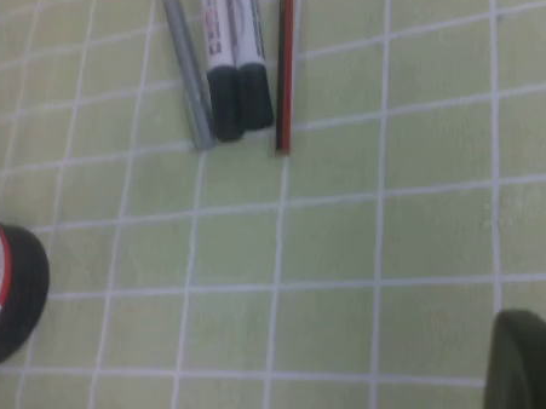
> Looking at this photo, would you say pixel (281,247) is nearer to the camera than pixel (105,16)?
yes
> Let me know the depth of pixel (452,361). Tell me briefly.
27.6 cm or so.
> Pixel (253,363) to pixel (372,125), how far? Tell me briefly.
My estimate is 11.8 cm.
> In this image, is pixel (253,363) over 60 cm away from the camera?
no
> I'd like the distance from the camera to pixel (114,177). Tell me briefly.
Looks like 39.5 cm.
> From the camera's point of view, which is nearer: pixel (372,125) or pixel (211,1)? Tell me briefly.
That would be pixel (372,125).
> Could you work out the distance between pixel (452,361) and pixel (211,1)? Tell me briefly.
Estimated: 22.6 cm.
